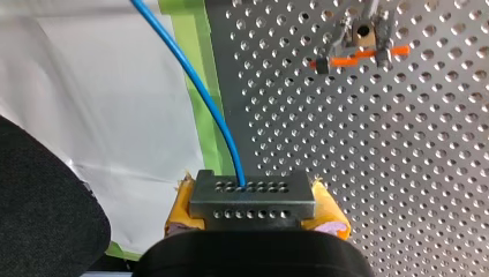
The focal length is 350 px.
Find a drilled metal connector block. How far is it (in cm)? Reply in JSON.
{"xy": [269, 204], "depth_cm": 11.0}
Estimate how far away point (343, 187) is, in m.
0.40
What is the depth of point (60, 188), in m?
0.60
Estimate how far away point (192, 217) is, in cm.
11.3
